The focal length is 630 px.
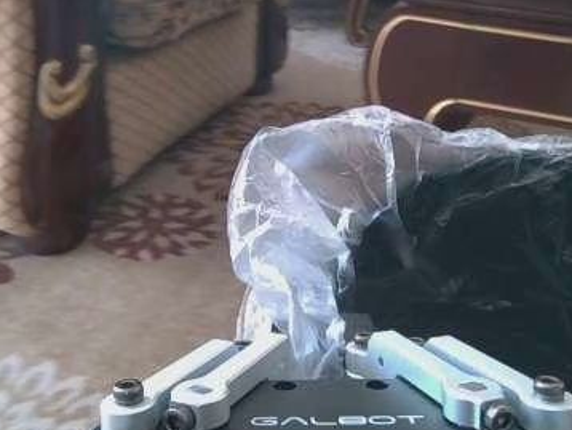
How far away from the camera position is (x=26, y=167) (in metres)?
0.847

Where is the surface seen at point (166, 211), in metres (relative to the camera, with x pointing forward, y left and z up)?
(1.090, 0.206, 0.006)

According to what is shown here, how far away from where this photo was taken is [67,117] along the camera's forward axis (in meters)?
0.859

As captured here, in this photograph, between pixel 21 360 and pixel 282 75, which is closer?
pixel 21 360

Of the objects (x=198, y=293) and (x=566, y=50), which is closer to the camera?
(x=566, y=50)

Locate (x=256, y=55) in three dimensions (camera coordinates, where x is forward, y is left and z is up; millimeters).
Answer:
(1502, 72, 386)

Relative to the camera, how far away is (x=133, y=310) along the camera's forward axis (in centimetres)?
86.2

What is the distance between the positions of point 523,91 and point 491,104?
0.039m

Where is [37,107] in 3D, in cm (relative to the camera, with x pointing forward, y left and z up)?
(82.7, 33.0, 14.2)

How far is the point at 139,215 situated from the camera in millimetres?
1073

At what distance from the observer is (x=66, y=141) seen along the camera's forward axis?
87.6cm

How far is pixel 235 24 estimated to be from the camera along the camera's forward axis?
1348 millimetres

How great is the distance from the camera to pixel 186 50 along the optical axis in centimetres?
116.4

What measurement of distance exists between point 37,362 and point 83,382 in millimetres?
70

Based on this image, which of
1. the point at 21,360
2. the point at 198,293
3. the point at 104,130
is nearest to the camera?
the point at 21,360

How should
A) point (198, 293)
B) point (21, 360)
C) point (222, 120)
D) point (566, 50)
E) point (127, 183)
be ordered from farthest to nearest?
point (222, 120)
point (127, 183)
point (198, 293)
point (21, 360)
point (566, 50)

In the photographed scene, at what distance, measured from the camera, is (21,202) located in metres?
0.862

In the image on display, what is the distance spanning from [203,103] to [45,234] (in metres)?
0.492

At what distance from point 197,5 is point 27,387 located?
2.121ft

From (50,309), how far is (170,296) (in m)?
0.160

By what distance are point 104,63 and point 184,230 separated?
0.296m

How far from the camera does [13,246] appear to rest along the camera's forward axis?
3.173ft

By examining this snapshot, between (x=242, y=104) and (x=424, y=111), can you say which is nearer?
(x=424, y=111)
